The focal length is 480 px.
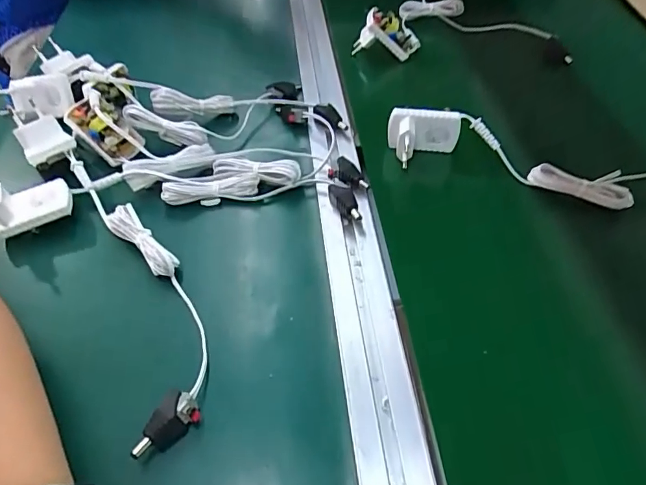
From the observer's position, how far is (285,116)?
445 millimetres

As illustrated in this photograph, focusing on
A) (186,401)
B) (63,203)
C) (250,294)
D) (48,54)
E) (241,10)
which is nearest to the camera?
(186,401)

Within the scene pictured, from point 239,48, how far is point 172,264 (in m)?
0.570

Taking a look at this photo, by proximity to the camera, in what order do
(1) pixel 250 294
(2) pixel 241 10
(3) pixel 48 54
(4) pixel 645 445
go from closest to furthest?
1. (1) pixel 250 294
2. (4) pixel 645 445
3. (3) pixel 48 54
4. (2) pixel 241 10

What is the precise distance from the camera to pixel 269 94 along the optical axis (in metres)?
0.462

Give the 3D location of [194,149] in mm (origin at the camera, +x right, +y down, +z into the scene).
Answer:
(-107, -78, 398)

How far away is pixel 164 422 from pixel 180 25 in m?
0.710

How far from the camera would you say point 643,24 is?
605 mm

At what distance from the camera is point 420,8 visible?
578mm

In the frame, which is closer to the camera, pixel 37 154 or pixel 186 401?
pixel 186 401

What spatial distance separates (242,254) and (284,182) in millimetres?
75

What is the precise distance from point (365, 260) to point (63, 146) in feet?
0.879

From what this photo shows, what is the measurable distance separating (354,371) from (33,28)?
0.983 m

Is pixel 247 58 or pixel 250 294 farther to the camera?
pixel 247 58

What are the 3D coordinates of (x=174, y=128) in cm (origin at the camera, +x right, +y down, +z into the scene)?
(-13.4, -10.3, 42.7)

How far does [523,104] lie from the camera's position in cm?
72.1

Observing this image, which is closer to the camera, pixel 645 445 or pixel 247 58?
pixel 645 445

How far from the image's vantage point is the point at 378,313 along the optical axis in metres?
0.315

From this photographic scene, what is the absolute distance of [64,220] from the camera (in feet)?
1.236

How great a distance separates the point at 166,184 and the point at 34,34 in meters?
0.777

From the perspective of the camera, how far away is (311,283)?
1.096ft

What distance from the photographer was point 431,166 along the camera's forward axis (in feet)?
1.445

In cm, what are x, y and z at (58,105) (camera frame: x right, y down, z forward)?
(-24.8, -12.8, 44.6)
